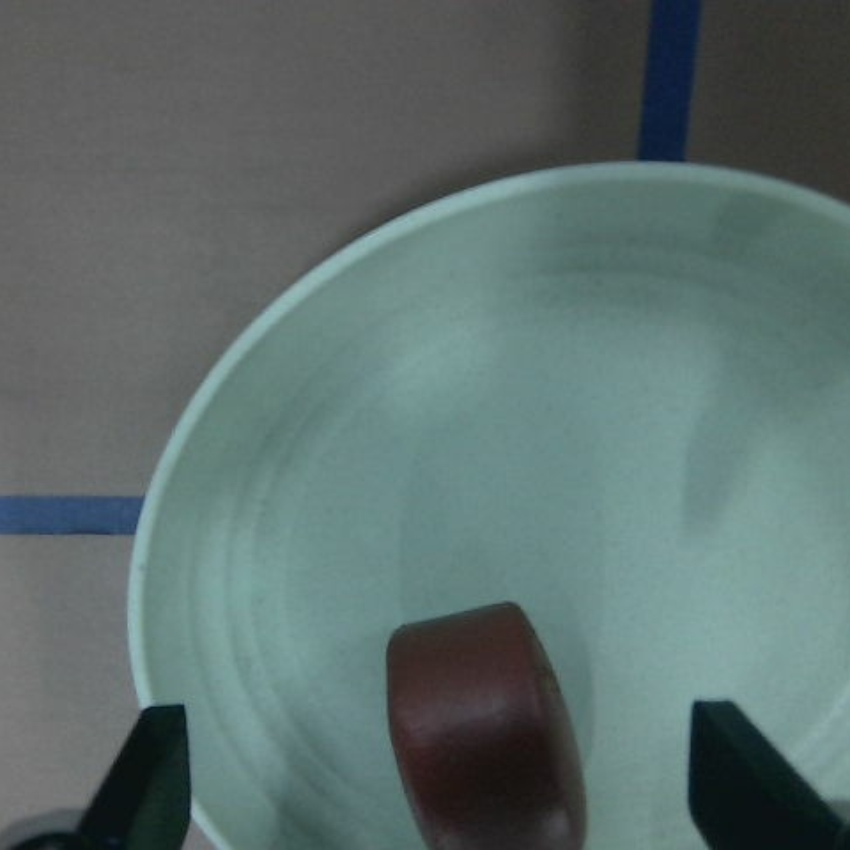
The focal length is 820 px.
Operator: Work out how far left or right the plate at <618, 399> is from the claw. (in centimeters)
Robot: right: 4.3 centimeters
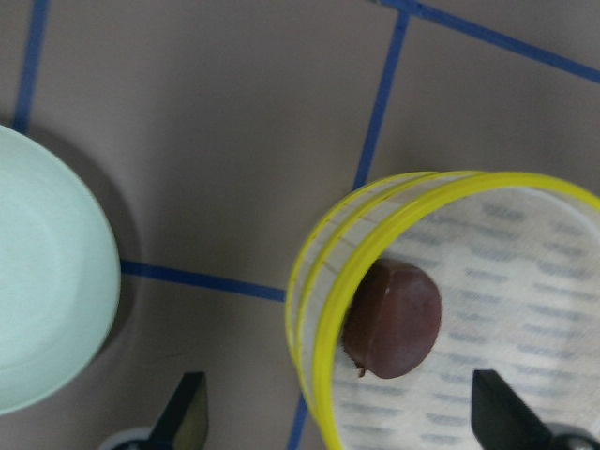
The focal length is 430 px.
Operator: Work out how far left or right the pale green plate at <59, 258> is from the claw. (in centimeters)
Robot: left: 18.5 centimeters
